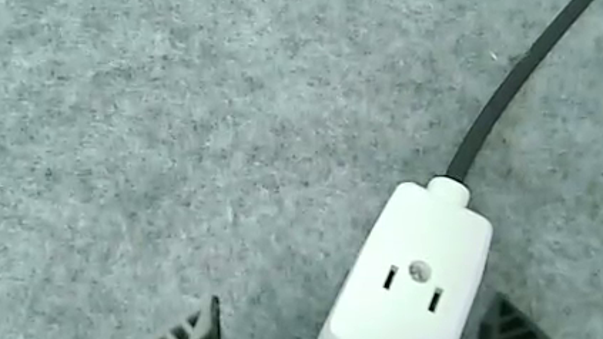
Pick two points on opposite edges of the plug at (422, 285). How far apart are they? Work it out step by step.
Physical span ≈ 2.9 cm
Edge pixels: (359, 253), (470, 309)
Apparent span = √((470 - 359)² + (309 - 253)²) = 124 px
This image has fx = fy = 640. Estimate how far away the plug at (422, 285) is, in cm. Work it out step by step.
Depth = focal length × physical span / apparent span = 640 × 2.9 / 124 = 15.0 cm
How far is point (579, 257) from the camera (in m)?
0.183
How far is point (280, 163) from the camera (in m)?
0.187
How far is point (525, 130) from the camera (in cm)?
19.5
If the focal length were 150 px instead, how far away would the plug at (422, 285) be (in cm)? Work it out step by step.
Depth = focal length × physical span / apparent span = 150 × 2.9 / 124 = 3.5 cm
